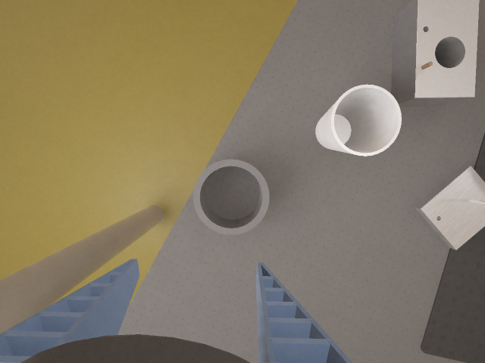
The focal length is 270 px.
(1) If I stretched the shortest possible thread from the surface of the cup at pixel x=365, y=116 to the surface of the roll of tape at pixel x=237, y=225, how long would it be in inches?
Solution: 3.4
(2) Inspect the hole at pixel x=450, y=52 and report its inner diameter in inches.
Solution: 1.4
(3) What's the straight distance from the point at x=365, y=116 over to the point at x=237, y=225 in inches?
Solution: 8.1
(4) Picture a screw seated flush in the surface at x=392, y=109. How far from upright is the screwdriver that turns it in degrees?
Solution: 83
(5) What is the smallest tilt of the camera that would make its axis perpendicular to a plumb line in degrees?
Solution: 86
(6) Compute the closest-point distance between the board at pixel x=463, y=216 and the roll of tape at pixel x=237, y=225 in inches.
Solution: 8.2
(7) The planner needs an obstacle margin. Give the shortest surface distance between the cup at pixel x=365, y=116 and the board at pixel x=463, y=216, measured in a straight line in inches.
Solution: 5.0
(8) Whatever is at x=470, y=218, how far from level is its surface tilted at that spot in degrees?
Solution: 0
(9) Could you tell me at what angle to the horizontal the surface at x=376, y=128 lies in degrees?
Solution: 83
